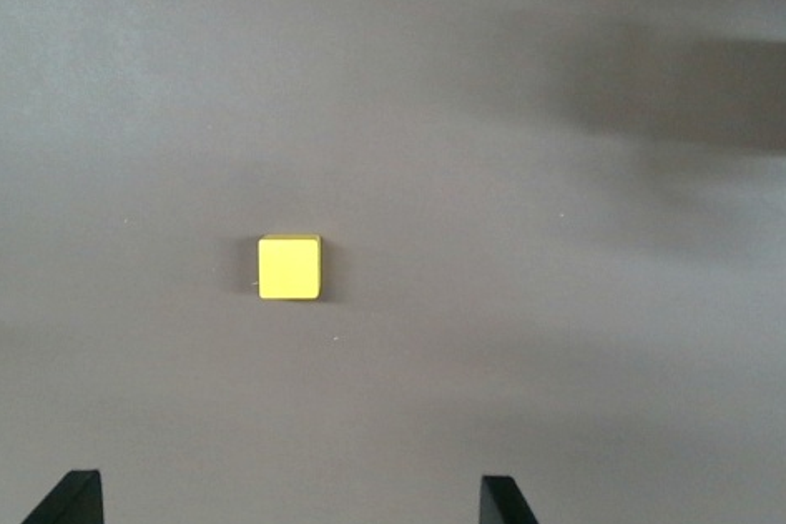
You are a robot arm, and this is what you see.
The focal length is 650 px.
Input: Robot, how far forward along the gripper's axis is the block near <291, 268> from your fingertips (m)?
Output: Roughly 0.375 metres
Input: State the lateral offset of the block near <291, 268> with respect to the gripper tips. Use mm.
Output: 26 millimetres to the left
